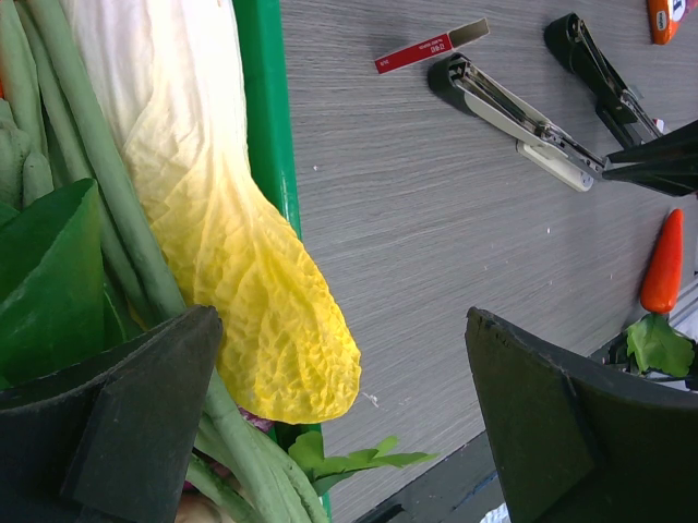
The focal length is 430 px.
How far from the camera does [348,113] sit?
0.981 ft

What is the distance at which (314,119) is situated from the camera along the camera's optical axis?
0.284 metres

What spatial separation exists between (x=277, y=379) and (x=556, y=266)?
0.429 m

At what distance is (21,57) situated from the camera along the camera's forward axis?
0.436 feet

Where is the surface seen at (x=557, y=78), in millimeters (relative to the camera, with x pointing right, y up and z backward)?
(219, 195, -448)

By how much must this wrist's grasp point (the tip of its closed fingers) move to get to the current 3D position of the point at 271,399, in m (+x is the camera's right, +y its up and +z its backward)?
(-0.026, -0.032, -0.008)

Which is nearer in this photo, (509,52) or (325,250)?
(325,250)

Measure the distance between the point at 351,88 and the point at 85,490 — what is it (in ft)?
0.922

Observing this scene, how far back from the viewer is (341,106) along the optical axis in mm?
295

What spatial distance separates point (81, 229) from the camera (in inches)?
4.16

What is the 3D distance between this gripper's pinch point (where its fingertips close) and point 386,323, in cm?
20.1

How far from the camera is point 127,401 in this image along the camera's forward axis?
0.087 metres

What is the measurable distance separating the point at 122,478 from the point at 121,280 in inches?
3.31

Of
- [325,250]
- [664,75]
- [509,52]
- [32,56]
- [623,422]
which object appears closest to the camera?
[623,422]

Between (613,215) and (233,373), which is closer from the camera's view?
(233,373)

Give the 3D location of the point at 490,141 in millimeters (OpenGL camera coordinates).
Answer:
(129, 113, -394)

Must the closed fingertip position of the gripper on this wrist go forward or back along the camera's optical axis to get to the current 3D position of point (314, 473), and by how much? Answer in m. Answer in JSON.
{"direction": "forward", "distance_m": 0.077}

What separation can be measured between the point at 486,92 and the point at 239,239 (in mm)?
274

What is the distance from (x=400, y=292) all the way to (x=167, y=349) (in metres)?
0.259

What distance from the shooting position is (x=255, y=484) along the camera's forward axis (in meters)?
0.153

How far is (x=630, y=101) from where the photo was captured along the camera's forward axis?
0.492 m

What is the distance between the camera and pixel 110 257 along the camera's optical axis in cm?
15.0

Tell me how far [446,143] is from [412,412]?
23.5 cm

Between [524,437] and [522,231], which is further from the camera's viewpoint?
[522,231]

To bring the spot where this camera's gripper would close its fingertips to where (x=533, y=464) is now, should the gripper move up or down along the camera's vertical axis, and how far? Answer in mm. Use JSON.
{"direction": "down", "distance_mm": 28}

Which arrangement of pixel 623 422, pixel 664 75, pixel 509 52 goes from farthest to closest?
pixel 664 75
pixel 509 52
pixel 623 422

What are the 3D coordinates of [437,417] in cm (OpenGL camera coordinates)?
(8.2, -14.4, -39.9)
